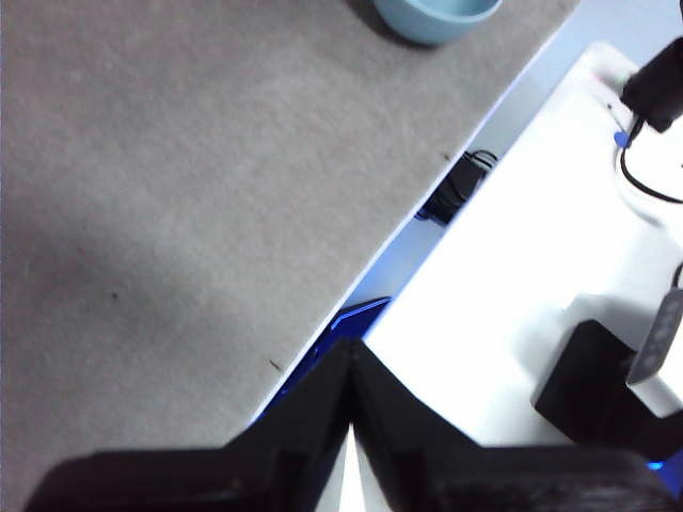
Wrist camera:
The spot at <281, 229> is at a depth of 34 centimetres.
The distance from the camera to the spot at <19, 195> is 30 centimetres.
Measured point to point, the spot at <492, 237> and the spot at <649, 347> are 14 centimetres apart.
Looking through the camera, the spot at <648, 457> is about 32 centimetres away.
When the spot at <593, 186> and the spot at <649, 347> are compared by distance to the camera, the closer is the spot at <649, 347>.
